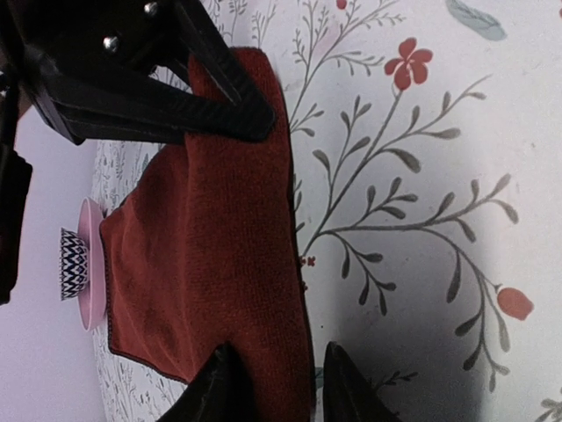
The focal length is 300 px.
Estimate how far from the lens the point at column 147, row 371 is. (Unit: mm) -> From where the picture was taken, the point at column 147, row 371 is about 227 mm away.
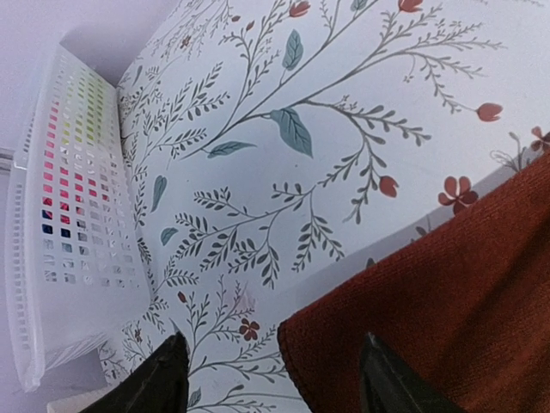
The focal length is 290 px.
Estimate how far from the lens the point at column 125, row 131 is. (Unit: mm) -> From where the picture was taken, the point at column 125, row 131 is about 286 mm away.
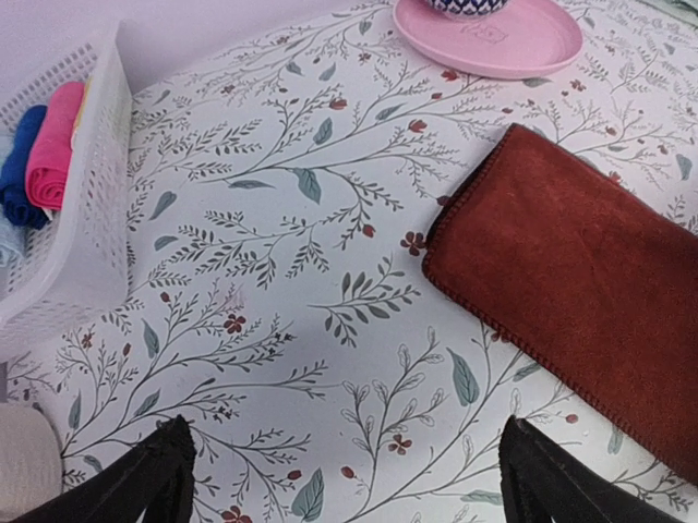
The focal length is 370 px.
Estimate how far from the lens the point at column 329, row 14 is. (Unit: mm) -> From where the picture was taken, the point at column 329, row 14 is about 384 mm away.
